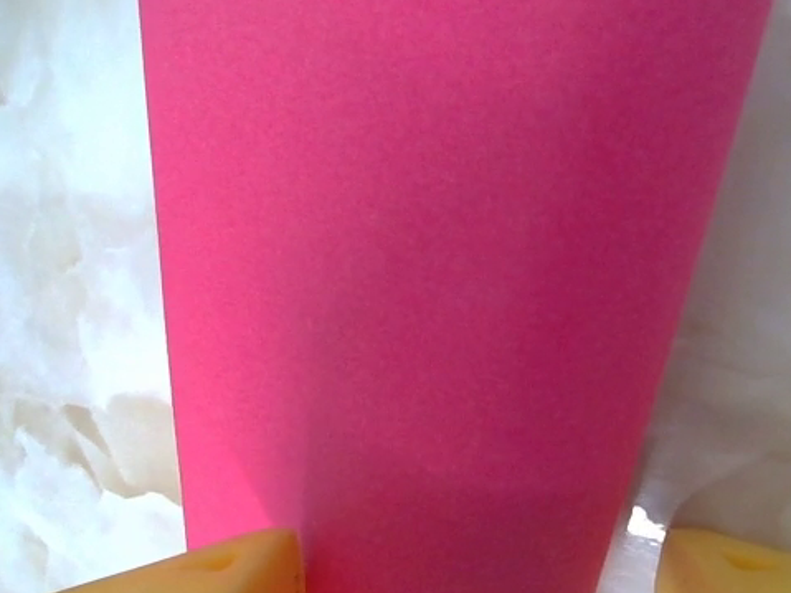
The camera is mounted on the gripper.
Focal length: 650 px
the folded sheet at <448, 276> alignment move from the gripper axis (centimeters; positive means right and up): -0.5, 3.9
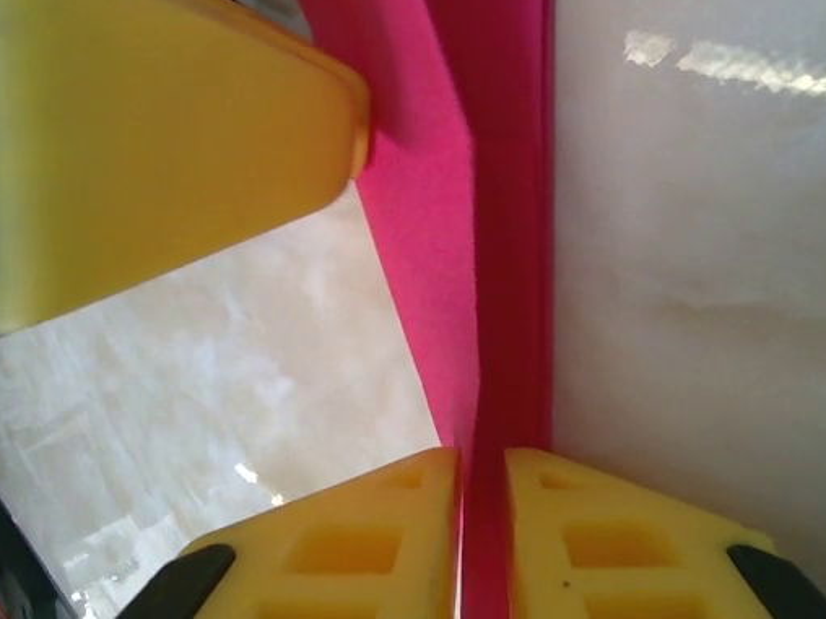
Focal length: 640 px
the sheet at <504, 83> alignment move from the gripper axis (centimeters; use signs: + is right and up): 0.3, 5.4
